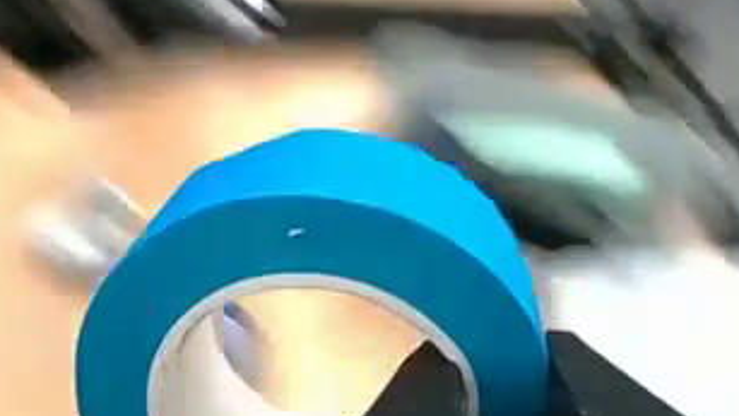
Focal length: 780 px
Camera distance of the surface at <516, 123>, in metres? Its depth is about 0.496 m.
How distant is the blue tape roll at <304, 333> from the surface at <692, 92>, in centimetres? ~215.7 cm
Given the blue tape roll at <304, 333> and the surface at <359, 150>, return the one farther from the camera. The blue tape roll at <304, 333> sits farther back.
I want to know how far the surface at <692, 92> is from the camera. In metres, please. 2.283 m from the camera.
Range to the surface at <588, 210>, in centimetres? Roughly 45.3 cm from the viewpoint.
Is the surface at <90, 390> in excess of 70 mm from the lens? yep
